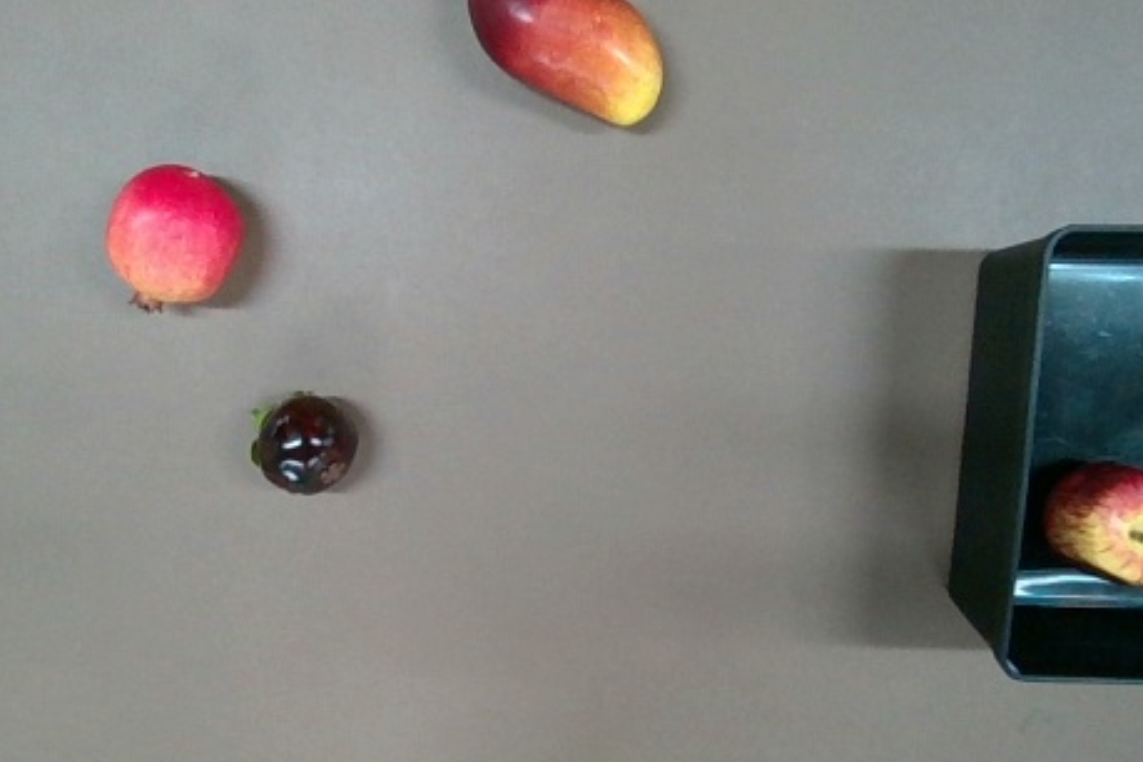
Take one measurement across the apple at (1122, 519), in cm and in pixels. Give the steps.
True span ≈ 6.2 cm
Edges: (1105, 574), (1139, 470)
Span in pixels = √((1139 - 1105)² + (574 - 470)²) = 109 px
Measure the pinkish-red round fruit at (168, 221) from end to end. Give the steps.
True span ≈ 7.6 cm
Edges: (144, 173), (207, 298)
Span in pixels = √((207 - 144)² + (298 - 173)²) = 140 px
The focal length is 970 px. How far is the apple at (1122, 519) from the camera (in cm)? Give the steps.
Distance = focal length × true span / span in pixels = 970 × 6.2 / 109 = 55.2 cm
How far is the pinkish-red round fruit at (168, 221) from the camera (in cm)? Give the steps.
Distance = focal length × true span / span in pixels = 970 × 7.6 / 140 = 52.7 cm
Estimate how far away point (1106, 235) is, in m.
0.493
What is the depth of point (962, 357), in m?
0.591
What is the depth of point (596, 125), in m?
0.578
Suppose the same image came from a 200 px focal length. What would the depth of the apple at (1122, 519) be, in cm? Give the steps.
Distance = focal length × true span / span in pixels = 200 × 6.2 / 109 = 11.4 cm
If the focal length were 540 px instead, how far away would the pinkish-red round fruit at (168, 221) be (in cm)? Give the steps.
Distance = focal length × true span / span in pixels = 540 × 7.6 / 140 = 29.3 cm
